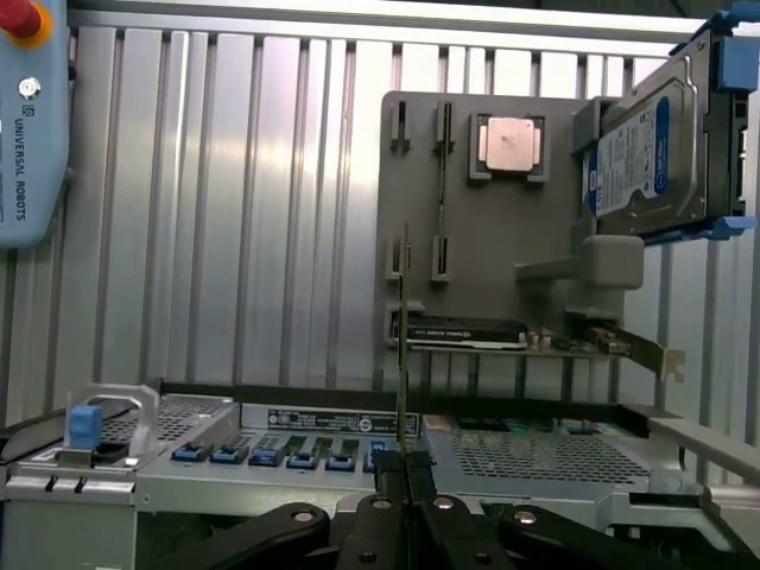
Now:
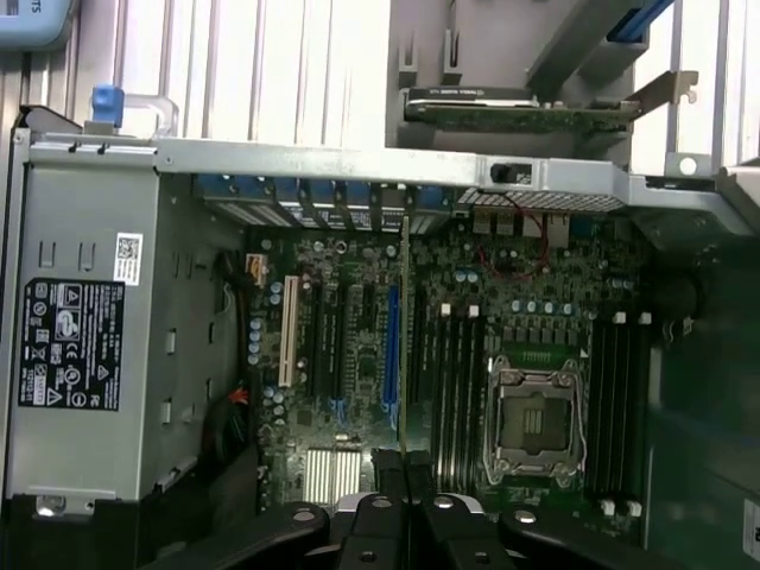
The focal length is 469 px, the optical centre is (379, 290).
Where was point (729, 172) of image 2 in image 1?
[713, 496]
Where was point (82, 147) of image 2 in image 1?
[59, 483]
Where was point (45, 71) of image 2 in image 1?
[31, 264]
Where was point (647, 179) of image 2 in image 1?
[631, 496]
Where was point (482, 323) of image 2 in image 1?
hidden
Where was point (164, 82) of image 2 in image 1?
[150, 274]
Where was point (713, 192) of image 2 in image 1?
[697, 508]
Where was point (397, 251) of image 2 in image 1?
hidden
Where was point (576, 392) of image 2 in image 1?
out of view
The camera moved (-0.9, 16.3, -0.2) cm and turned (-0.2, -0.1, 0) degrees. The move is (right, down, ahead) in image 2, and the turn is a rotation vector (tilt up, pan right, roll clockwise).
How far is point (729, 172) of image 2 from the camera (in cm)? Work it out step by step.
In image 1: (713, 496)
Lens distortion: small
With the camera's turn undone = (713, 496) rotated by (0.2, 0.1, 0) degrees = (714, 494)
Disparity in y = 494 − 172 = 322 px
Pixels from centre = 494 − 290 = 204 px
Depth = (focal length × move down − pixels from centre × move ahead) / disparity = (469 × 16.3 − 204 × (-0.2)) / 322 = (7644.7 − (-40.8)) / 322 = 7685.5 / 322 = 23.9 cm
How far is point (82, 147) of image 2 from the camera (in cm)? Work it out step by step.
In image 1: (59, 483)
Lens distortion: small
With the camera's turn undone = (59, 483) rotated by (0.2, 0.1, 0) degrees = (61, 481)
Disparity in y = 481 − 147 = 334 px
Pixels from centre = 481 − 290 = 191 px
Depth = (focal length × move down − pixels from centre × move ahead) / disparity = (469 × 16.3 − 191 × (-0.2)) / 334 = (7644.7 − (-38.2)) / 334 = 7682.9 / 334 = 23.0 cm
